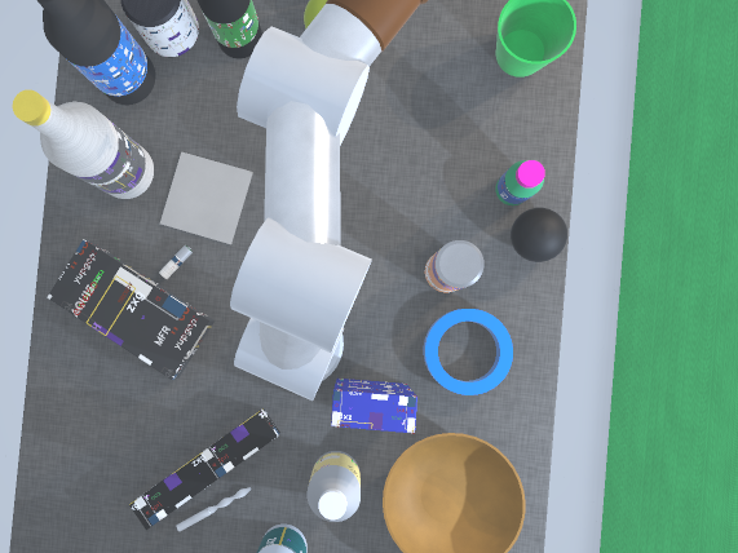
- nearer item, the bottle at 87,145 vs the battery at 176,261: the bottle
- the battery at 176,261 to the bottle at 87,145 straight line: 227 mm
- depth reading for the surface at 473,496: 950 mm
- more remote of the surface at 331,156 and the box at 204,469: the box at 204,469
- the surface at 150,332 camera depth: 919 mm
